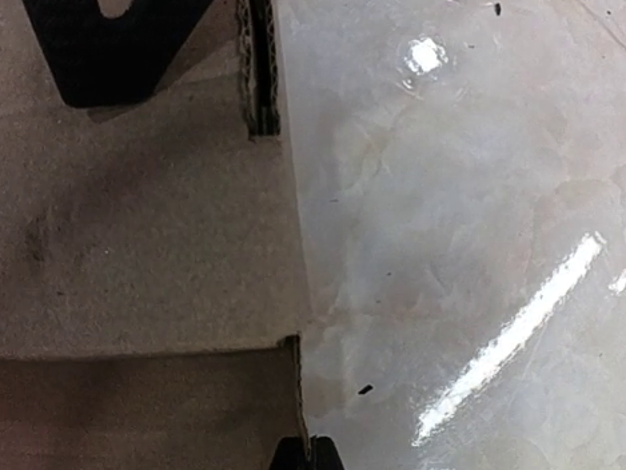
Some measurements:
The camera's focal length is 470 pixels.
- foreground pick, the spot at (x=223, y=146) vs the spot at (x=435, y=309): The spot at (x=223, y=146).
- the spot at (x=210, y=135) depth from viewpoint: 7.4 cm.
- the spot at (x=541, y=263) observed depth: 12.3 cm.
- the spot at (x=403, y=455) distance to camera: 11.6 cm.
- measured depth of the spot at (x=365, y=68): 12.9 cm.
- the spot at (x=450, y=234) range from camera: 12.3 cm.
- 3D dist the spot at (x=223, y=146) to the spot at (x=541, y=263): 9.6 cm.
